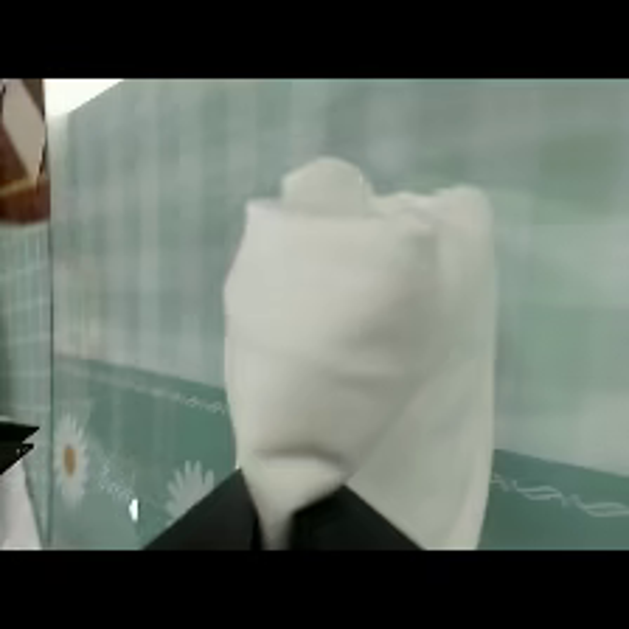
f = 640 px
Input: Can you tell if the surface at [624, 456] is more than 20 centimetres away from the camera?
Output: Yep
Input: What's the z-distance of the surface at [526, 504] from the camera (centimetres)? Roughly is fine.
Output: 34 centimetres
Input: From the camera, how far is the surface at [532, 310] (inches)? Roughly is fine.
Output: 13 inches
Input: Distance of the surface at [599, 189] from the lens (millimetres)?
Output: 295 millimetres
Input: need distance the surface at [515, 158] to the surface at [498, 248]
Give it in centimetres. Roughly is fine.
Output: 5 centimetres
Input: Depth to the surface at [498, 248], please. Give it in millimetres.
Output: 339 millimetres
